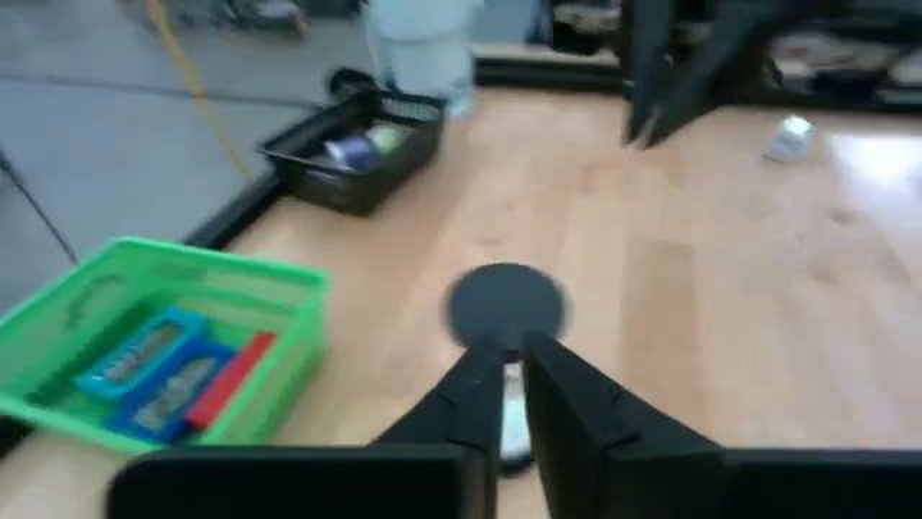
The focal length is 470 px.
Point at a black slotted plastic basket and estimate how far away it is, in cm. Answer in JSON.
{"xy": [350, 192], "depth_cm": 37.3}
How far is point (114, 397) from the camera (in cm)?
24.4
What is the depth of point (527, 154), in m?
0.467
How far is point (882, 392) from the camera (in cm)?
25.0
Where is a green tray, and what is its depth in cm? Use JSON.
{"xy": [254, 294], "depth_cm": 27.4}
